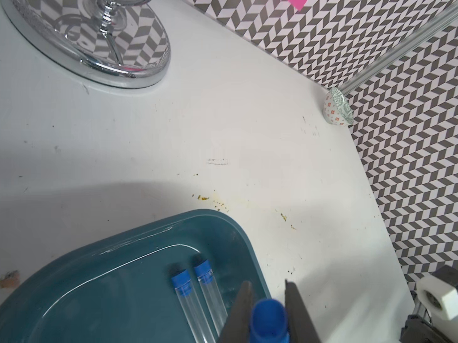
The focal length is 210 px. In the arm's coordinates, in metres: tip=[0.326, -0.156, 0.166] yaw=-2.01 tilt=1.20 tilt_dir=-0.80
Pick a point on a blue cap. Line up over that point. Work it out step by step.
Blue cap: at (269, 326)
Spot straight below the gripper: (144, 299)
Offset right in the picture ≈ -0.009 m, ignoring height (the point only appears right of the landing spot because of the viewpoint)
Offset up in the picture ≈ -0.014 m
Picture right, in the arm's axes = (cos(yaw), sin(yaw)) = (cos(-2.01), sin(-2.01)) = (-0.425, -0.905)
Picture up, in the arm's axes = (-sin(yaw), cos(yaw)) = (0.905, -0.425)
Move = offset right × picture right + offset up × picture up = -0.009 × (-0.425, -0.905) + (-0.014) × (0.905, -0.425) = (-0.009, 0.014) m
New position = tip + move = (0.326, -0.156) + (-0.009, 0.014) = (0.317, -0.142) m
Distance to move = √((-0.009)² + 0.014²) = 0.017 m
Lined up before moving (within 0.02 m)? 0.017 < 0.02, so yes
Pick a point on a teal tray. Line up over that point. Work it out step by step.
Teal tray: at (102, 295)
Spot straight below the gripper: (144, 299)
Offset right in the picture ≈ -0.034 m
Offset up in the picture ≈ 0.002 m
Picture right, in the arm's axes = (cos(yaw), sin(yaw)) = (cos(-2.01), sin(-2.01)) = (-0.425, -0.905)
Picture up, in the arm's axes = (-sin(yaw), cos(yaw)) = (0.905, -0.425)
Move = offset right × picture right + offset up × picture up = -0.034 × (-0.425, -0.905) + 0.002 × (0.905, -0.425) = (0.016, 0.030) m
New position = tip + move = (0.326, -0.156) + (0.016, 0.030) = (0.342, -0.126) m
Distance to move = √(0.016² + 0.030²) = 0.034 m
Lined up before moving (within 0.02 m)? 0.034 ≥ 0.02, so no
